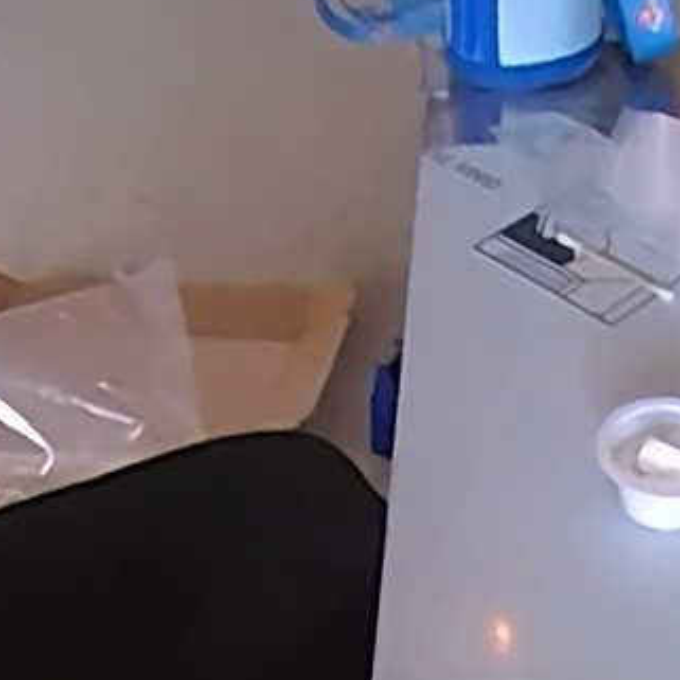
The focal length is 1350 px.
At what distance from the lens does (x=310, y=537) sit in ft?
2.026

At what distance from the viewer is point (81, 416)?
1107 millimetres

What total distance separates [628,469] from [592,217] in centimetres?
19.9

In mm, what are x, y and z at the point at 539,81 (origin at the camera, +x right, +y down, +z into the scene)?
(116, -151, 780)

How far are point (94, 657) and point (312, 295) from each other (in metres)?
0.722

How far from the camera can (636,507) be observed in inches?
20.21

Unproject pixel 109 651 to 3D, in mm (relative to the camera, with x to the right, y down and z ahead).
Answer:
(-112, 152, 671)

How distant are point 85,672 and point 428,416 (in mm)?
224

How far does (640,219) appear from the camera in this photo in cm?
66.5

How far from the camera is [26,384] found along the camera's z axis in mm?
1124

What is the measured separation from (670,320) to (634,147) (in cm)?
13.4

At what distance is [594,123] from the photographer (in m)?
0.725

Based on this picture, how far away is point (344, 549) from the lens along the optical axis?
2.011 ft

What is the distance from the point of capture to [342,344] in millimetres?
1295

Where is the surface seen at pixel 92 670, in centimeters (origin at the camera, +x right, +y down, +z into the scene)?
(-12.1, 16.3, 67.6)

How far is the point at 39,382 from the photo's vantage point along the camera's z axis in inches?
44.52

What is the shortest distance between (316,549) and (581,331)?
158 millimetres

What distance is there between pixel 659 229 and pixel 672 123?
3.15 inches
